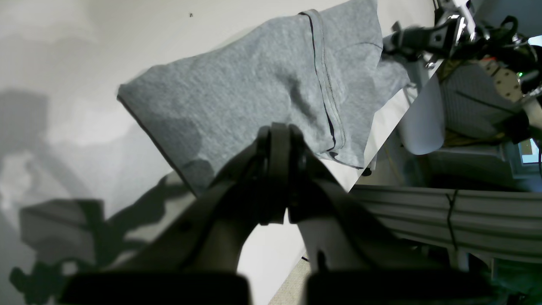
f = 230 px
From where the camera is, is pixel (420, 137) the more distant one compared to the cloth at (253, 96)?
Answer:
Yep
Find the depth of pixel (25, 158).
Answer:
In this image, the depth of pixel (25, 158) is roughly 157 millimetres.
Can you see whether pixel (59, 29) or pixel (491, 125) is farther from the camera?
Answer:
Of the two, pixel (59, 29) and pixel (491, 125), the farther is pixel (491, 125).
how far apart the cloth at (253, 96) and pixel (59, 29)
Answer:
From the cloth at (253, 96) to pixel (59, 29) it is 166 millimetres.
